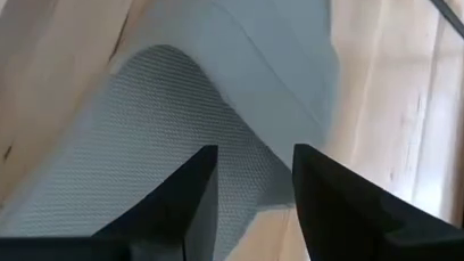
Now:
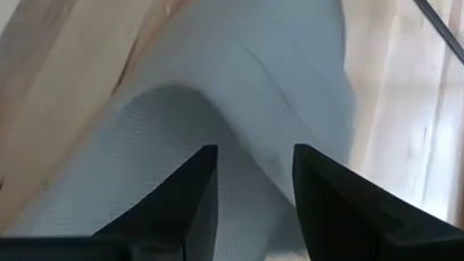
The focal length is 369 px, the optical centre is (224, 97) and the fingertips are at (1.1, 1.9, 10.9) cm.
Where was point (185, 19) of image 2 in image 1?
out of view
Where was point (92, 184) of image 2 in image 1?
[93, 144]
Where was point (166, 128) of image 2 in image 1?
[158, 91]
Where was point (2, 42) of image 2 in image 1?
[4, 17]
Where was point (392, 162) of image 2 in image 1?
[386, 131]
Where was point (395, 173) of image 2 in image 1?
[389, 142]
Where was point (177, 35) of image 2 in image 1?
[163, 4]
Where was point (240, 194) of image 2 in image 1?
[230, 153]
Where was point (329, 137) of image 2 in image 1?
[313, 100]
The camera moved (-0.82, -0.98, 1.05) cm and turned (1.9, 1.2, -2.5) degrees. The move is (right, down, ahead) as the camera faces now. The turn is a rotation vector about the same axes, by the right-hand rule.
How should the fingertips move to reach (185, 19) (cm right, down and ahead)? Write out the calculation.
Match in image 1: out of view, so can't triangulate
Depth by eye ≈ 13.8 cm
Right of the camera = (x − centre x) × depth / focal length = (185 − 224) × 13.8 / 369 = -1.5 cm
Down from the camera = (y − centre y) × depth / focal length = (19 − 97) × 13.8 / 369 = -2.9 cm
Offset = (right, down, depth) − fingertips = (-1.5, -2.9, 13.8) − (1.1, 1.9, 10.9) = (-2.6, -4.8, 2.9) cm
Would the fingertips close on that exact spot? no
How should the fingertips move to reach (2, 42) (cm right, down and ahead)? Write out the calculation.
Match in image 1: (4, 17)
Lens distortion: small
Corrected for the turn = (4, 17) rotated by (-1.9, -1.2, 2.5) degrees = (-2, 19)
Disparity in y = 19 − 42 = -23 px
Pixels from centre = 19 − 97 = -78 px
Depth = (focal length × move down − pixels from centre × move ahead) / disparity = (369 × (-0.98) − (-78) × 1.05) / (-23) = (-361.62 − (-81.9)) / (-23) = -279.72 / (-23) = 12.2 cm
Right of the camera = (x − centre x) × depth / focal length = (2 − 224) × 12.2 / 369 = -7.3 cm
Down from the camera = (y − centre y) × depth / focal length = (42 − 97) × 12.2 / 369 = -1.8 cm
Offset = (right, down, depth) − fingertips = (-7.3, -1.8, 12.2) − (1.1, 1.9, 10.9) = (-8.4, -3.7, 1.3) cm
Would the fingertips close on that exact spot? no
